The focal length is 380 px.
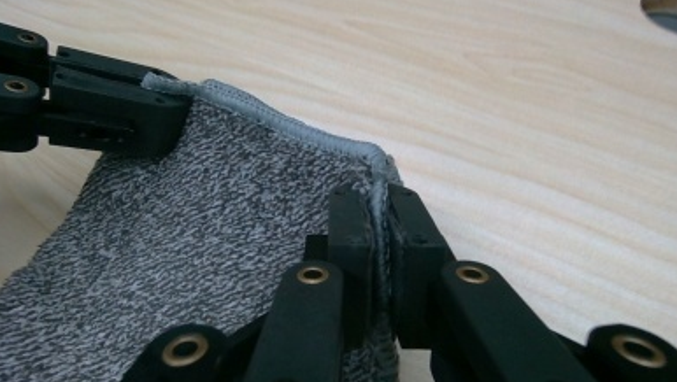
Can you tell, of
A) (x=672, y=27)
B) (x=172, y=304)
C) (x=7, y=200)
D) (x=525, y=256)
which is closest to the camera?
(x=172, y=304)

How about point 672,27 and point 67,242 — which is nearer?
point 67,242

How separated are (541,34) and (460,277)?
0.19 m

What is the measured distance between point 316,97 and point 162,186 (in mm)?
96

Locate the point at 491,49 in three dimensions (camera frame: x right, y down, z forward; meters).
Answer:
(0.083, -0.076, 0.204)

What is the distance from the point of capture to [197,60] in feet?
0.72

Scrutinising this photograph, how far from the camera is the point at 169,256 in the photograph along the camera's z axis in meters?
0.12

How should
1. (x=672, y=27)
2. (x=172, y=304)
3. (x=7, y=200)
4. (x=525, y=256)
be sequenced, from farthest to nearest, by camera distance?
(x=672, y=27), (x=7, y=200), (x=525, y=256), (x=172, y=304)

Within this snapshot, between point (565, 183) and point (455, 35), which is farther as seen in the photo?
point (455, 35)

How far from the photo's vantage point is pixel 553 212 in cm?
15.1

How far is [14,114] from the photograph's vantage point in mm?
109

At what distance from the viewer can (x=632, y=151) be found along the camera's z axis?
0.537 feet

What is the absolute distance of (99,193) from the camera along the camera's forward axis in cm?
12.8

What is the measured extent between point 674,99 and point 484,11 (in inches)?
4.13

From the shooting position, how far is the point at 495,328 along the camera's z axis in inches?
2.23

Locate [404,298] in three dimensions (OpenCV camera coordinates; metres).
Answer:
(0.013, 0.022, 0.077)

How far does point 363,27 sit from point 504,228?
0.466 ft

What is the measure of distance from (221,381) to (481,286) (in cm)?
4.5

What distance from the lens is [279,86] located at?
20.1cm

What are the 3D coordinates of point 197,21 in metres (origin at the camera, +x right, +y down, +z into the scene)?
(-0.089, -0.107, 0.238)

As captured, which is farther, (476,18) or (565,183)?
(476,18)

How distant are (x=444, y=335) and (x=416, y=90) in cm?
14.6

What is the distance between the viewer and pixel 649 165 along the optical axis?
15.9 centimetres
